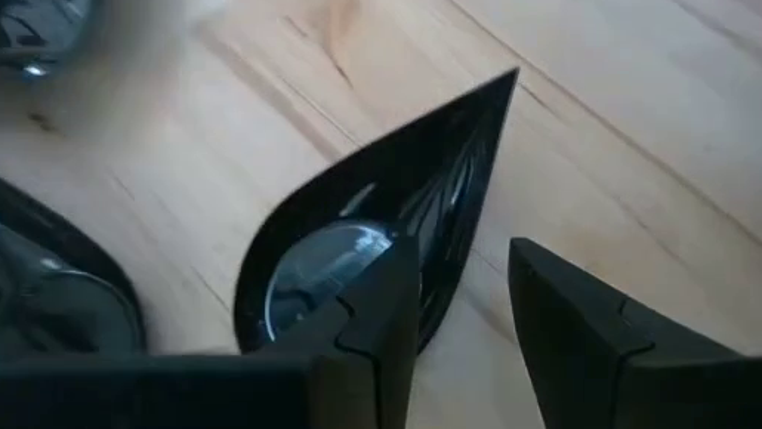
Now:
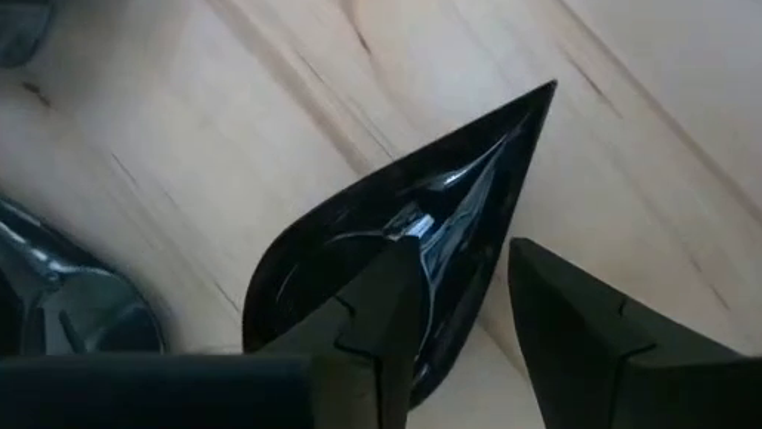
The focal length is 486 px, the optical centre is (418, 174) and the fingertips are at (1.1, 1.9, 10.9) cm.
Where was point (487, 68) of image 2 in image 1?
[445, 86]
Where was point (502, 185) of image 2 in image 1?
[476, 167]
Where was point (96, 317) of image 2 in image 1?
[72, 316]
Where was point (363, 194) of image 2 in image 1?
[343, 181]
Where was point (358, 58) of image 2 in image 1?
[337, 82]
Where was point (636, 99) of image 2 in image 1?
[573, 106]
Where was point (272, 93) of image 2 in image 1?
[261, 110]
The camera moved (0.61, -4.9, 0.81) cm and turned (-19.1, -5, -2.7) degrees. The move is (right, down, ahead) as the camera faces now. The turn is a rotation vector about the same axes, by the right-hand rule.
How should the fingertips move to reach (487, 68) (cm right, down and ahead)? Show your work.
In image 1: (445, 86)
Lens distortion: small
Without the rotation = (445, 86) rotated by (19.1, 5, 2.7) degrees = (503, -99)
Parallax in y = -99 - 68 = -167 px
Pixels from centre = -99 - 174 = -273 px
Depth = (focal length * move down - pixels from centre * move ahead) / parallax = (486 * (-4.9) - (-273) * 0.81) / (-167) = (-2381.4 - (-221.13)) / (-167) = -2160.27 / (-167) = 12.9 cm
Right of the camera = (x - centre x) * depth / focal length = (487 - 418) * 12.9 / 486 = 1.8 cm
Down from the camera = (y - centre y) * depth / focal length = (68 - 174) * 12.9 / 486 = -2.8 cm
Offset = (right, down, depth) - fingertips = (1.8, -2.8, 12.9) - (1.1, 1.9, 10.9) = (0.7, -4.7, 2.0) cm
Between the fingers? no
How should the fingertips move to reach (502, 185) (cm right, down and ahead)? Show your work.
In image 1: (476, 167)
Lens distortion: small
Without the rotation = (476, 167) rotated by (19.1, 5, 2.7) degrees = (529, 1)
Parallax in y = 1 - 185 = -184 px
Pixels from centre = 1 - 174 = -173 px
Depth = (focal length * move down - pixels from centre * move ahead) / parallax = (486 * (-4.9) - (-173) * 0.81) / (-184) = (-2381.4 - (-140.13)) / (-184) = -2241.27 / (-184) = 12.2 cm
Right of the camera = (x - centre x) * depth / focal length = (502 - 418) * 12.2 / 486 = 2.1 cm
Down from the camera = (y - centre y) * depth / focal length = (185 - 174) * 12.2 / 486 = 0.3 cm
Offset = (right, down, depth) - fingertips = (2.1, 0.3, 12.2) - (1.1, 1.9, 10.9) = (1.0, -1.6, 1.3) cm
Between the fingers? no
